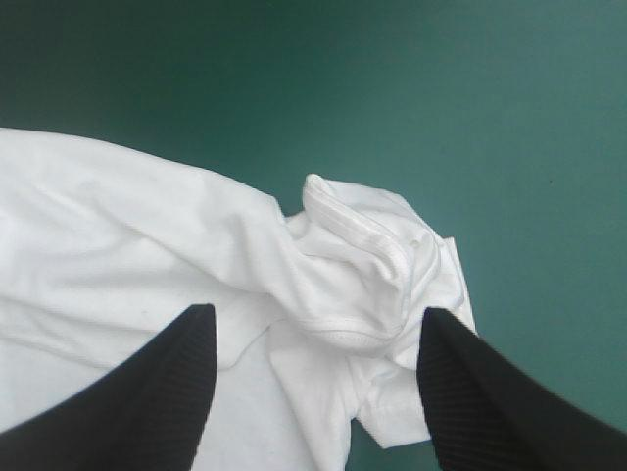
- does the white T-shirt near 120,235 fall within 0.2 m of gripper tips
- no
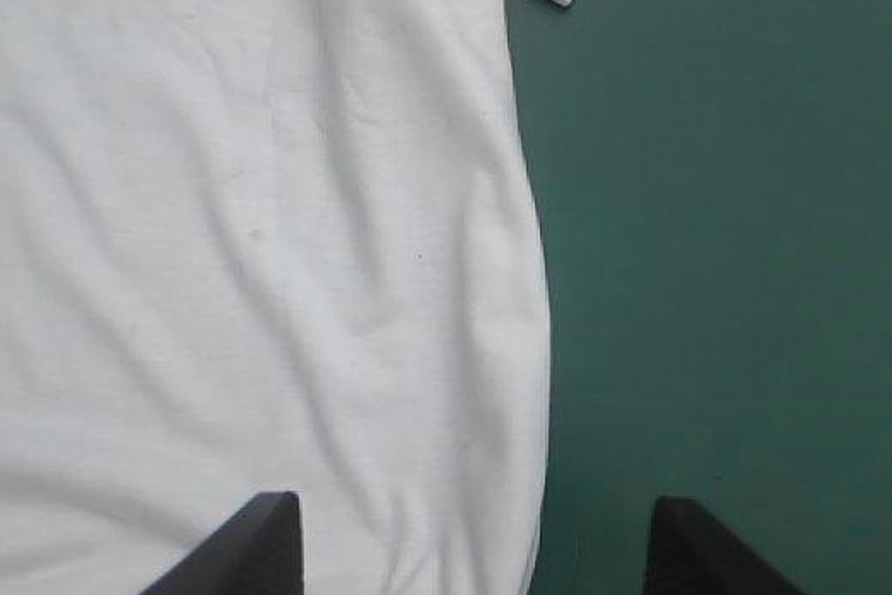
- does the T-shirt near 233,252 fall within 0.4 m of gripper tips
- yes
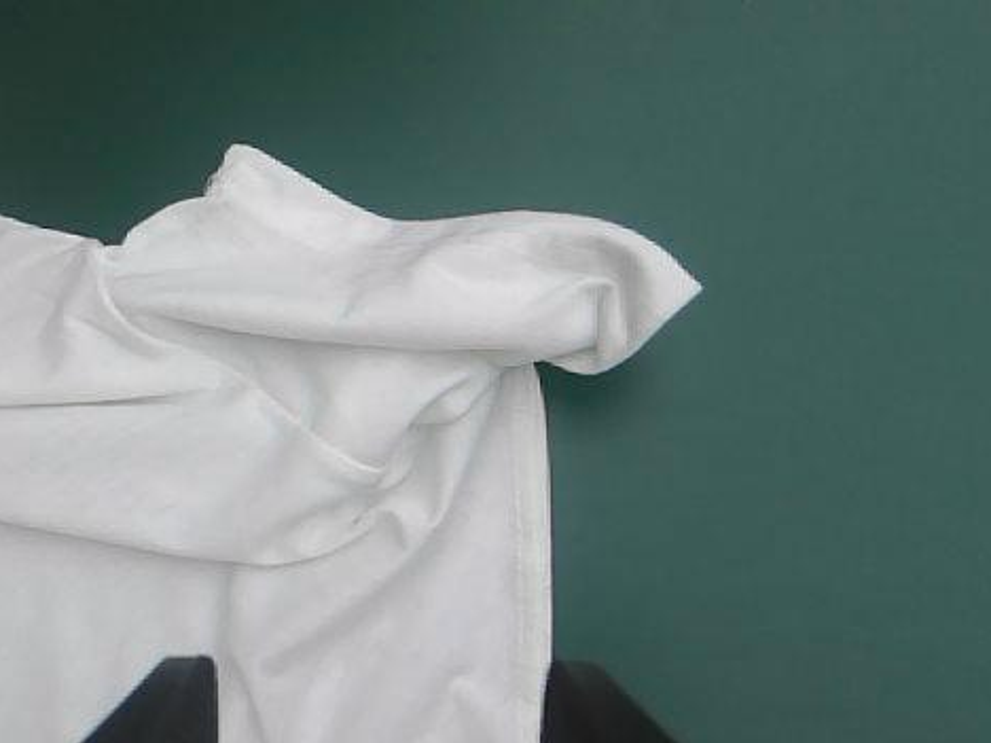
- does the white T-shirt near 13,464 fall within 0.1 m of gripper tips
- no
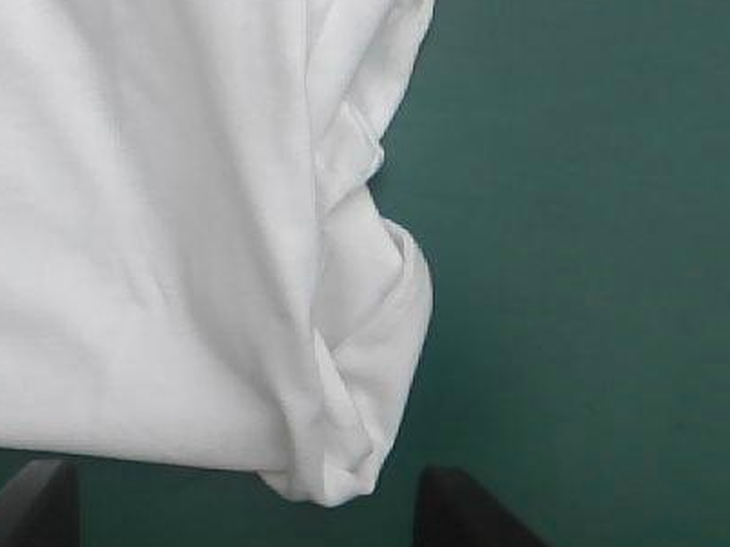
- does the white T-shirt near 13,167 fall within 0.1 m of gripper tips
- no
